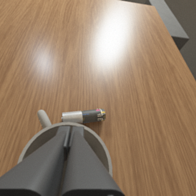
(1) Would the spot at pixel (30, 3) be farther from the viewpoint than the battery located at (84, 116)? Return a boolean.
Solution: True
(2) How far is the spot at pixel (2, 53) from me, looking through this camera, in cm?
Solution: Close to 27.2 centimetres.
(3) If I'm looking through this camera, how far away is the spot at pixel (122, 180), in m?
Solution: The spot at pixel (122, 180) sits about 0.193 metres away.
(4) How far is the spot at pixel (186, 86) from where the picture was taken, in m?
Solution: It's 0.330 metres away.
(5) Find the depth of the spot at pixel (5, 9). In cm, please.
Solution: The depth is 36.1 centimetres.
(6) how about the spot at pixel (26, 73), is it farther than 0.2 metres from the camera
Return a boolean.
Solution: True
